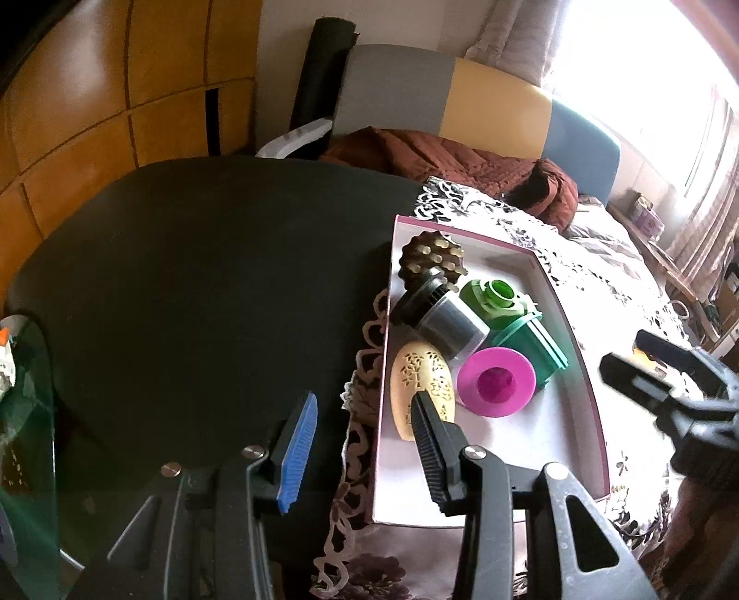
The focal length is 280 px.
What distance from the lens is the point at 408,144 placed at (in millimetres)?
687

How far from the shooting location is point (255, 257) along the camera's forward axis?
27.6cm

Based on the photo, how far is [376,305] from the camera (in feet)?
0.834

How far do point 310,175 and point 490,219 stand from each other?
0.311 m

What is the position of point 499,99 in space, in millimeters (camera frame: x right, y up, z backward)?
(465, 766, -664)

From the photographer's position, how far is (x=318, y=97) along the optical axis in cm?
83.0

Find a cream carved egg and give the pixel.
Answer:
(420, 387)

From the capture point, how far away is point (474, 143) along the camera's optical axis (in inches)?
30.72

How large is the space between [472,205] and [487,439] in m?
0.387

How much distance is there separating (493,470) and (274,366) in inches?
6.72

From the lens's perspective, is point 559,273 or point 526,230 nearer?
point 559,273

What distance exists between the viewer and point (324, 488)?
0.504 ft

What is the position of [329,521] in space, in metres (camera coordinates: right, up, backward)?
(-0.020, -0.120, -0.140)

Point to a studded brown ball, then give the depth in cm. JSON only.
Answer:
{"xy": [429, 258], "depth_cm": 23.4}

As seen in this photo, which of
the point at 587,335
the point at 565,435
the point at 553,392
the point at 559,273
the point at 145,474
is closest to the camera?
the point at 145,474

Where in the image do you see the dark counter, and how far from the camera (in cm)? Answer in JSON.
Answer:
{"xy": [184, 276], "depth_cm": 24.7}

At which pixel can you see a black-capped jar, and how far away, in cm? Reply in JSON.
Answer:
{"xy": [443, 318], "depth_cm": 20.2}

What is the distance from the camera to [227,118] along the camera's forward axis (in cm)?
86.4

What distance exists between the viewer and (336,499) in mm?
146

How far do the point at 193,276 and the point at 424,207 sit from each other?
33.1 centimetres

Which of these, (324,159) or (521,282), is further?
(324,159)
